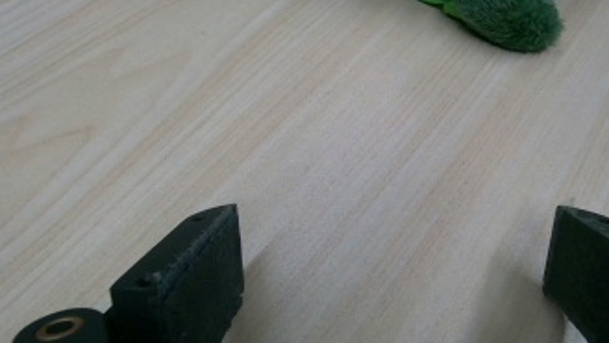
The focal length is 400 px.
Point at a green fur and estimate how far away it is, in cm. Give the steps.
Location: (509, 13)
Edges: (459, 16), (558, 16)
Size in the image = 558 - 459 = 99 px
Real size ≈ 3.3 cm
Depth = focal length × real size / size in the image = 400 × 3.3 / 99 = 13.3 cm
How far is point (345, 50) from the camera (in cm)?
14.5
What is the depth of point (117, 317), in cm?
5.9
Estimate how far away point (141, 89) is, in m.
0.137
